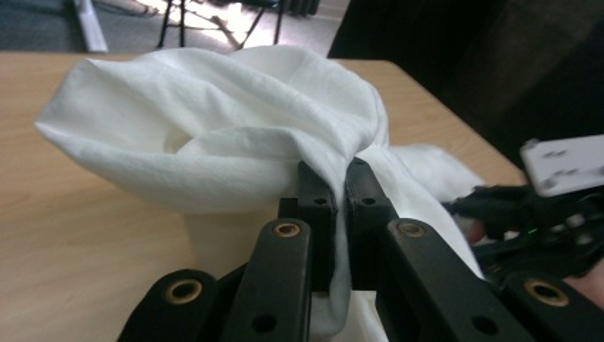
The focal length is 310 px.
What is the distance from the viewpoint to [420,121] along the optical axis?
529 millimetres

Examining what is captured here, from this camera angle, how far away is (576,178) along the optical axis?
0.209 metres

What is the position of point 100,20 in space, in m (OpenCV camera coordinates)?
(-1.017, -0.760, 1.545)

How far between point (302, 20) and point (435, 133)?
90.16 inches

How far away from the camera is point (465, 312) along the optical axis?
50 millimetres

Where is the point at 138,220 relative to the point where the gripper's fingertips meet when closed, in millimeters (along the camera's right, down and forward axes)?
(-138, 31, 129)

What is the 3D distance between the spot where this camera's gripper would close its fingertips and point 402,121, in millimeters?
432

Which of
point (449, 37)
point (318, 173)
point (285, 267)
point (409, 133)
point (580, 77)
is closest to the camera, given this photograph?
point (285, 267)

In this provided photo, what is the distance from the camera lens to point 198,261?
235mm

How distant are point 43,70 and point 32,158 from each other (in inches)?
5.22

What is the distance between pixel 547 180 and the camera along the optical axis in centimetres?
21.4

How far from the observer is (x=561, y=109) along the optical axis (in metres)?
1.110

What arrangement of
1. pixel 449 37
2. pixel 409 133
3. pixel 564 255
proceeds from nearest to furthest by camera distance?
pixel 564 255
pixel 409 133
pixel 449 37

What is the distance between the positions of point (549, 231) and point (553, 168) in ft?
0.160

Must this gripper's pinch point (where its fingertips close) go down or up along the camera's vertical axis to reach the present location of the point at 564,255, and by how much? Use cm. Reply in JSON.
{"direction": "down", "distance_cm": 5.2}

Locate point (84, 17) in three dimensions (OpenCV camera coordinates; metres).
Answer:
(-1.035, -0.731, 1.459)

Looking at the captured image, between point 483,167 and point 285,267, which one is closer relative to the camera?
point 285,267

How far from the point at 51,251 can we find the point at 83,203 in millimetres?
42

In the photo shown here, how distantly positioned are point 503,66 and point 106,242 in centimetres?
146.0

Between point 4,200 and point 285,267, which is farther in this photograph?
point 4,200

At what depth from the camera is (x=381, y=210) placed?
8.1 cm

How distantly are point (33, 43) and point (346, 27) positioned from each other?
1.371m

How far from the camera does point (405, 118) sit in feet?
1.701

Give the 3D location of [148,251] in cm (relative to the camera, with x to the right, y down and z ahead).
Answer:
(-11.4, 6.0, 22.9)

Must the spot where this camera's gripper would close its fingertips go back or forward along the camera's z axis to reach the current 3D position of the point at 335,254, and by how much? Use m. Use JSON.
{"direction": "back", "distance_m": 0.027}

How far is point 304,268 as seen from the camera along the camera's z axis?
61mm

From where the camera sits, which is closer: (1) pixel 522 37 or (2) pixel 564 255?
(2) pixel 564 255
